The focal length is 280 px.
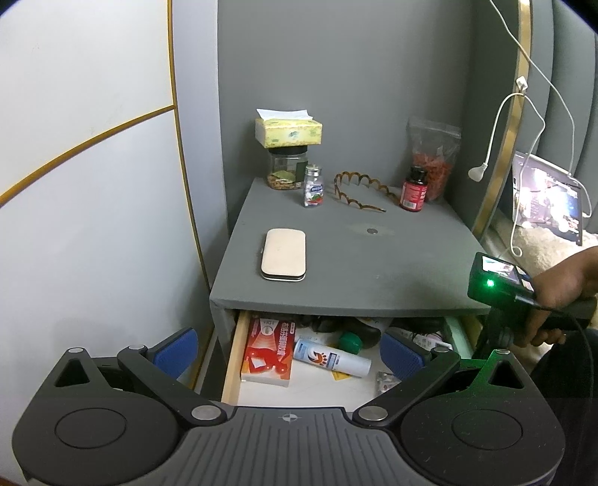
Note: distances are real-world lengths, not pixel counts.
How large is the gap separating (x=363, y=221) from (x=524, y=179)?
41.5cm

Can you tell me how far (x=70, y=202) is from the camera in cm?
23.4

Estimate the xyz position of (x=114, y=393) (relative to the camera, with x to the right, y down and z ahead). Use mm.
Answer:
(-51, 36, 60)

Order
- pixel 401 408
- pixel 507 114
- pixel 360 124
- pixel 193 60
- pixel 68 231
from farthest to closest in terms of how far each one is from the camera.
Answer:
1. pixel 360 124
2. pixel 193 60
3. pixel 507 114
4. pixel 68 231
5. pixel 401 408

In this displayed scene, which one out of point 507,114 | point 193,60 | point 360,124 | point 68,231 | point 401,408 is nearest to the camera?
point 401,408

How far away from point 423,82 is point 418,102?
55mm

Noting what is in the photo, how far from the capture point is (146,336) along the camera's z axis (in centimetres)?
43.4

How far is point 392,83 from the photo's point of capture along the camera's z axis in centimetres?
53.3

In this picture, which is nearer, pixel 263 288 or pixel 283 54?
pixel 263 288

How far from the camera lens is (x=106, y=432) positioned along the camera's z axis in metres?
0.044

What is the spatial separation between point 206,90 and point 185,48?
13.2 centimetres

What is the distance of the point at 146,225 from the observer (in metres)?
0.423

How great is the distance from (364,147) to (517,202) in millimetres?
398

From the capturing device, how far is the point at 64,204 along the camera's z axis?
225 millimetres

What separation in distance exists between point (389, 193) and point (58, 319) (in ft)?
2.229

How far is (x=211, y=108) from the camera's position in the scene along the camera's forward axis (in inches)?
23.16

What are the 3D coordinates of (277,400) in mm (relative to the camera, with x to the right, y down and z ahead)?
(-28, 204, 390)

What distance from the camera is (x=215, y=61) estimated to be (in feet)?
1.746

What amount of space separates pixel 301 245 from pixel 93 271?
30.7 centimetres

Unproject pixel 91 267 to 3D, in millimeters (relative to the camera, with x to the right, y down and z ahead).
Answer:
(-260, 2, 286)

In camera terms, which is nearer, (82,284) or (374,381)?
(82,284)

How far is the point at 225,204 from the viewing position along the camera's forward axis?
2.541 ft
